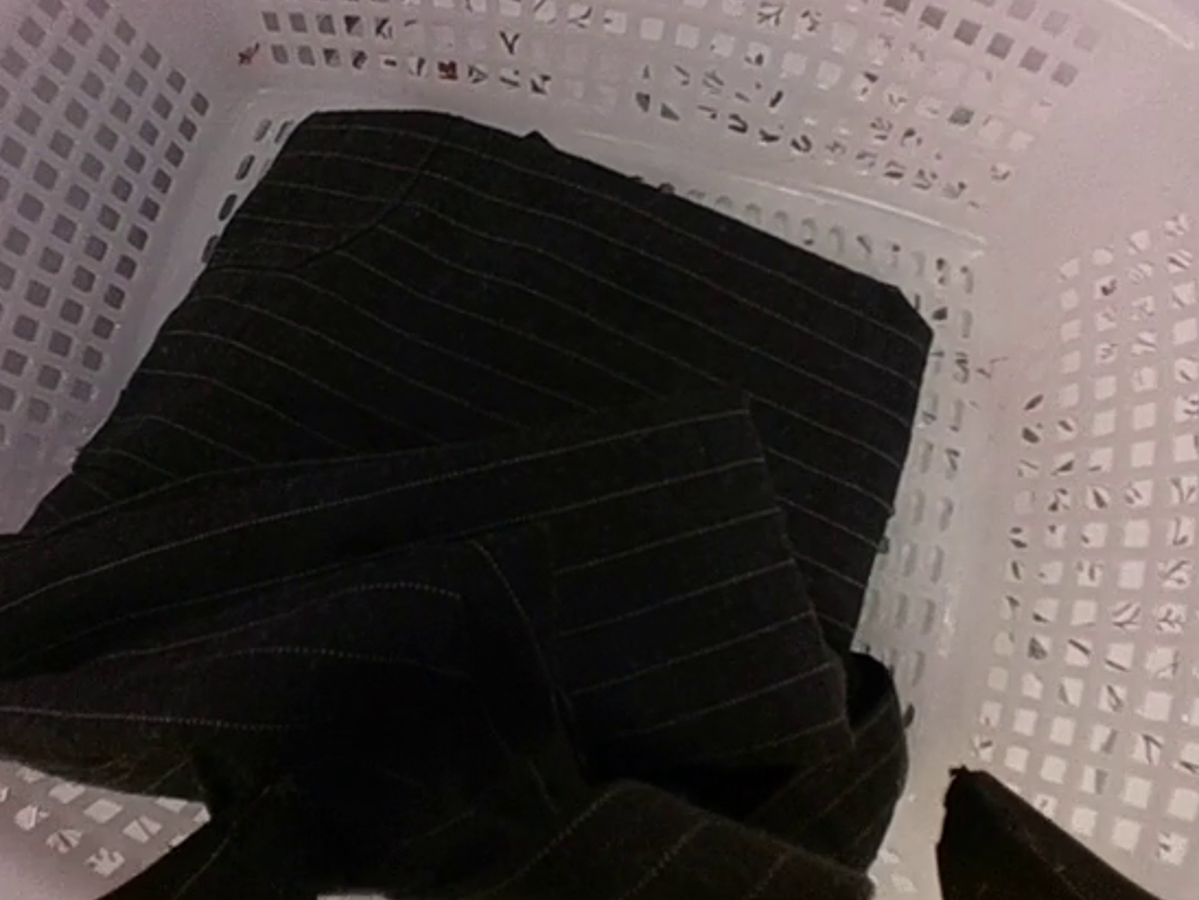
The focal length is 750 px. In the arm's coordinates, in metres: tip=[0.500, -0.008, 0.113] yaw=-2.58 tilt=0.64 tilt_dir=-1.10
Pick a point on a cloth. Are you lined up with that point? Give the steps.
Cloth: pixel (561, 528)
Going straight down, the gripper lands at: (613, 747)
Gap right in the image ≈ -0.010 m
Gap up in the image ≈ 0.046 m
Image right, in the arm's axes = (cos(yaw), sin(yaw)) = (cos(-2.58), sin(-2.58)) = (-0.846, -0.533)
Image up, in the arm's axes = (-sin(yaw), cos(yaw)) = (0.533, -0.846)
Move = gap right × image right + gap up × image up = -0.010 × (-0.846, -0.533) + 0.046 × (0.533, -0.846) = (0.033, -0.034) m
Goal = tip + move = (0.500, -0.008) + (0.033, -0.034) = (0.533, -0.042) m
Length of the move = √(0.033² + (-0.034)²) = 0.047 m
Lined up (within 0.02 m)? 0.047 ≥ 0.02, so no
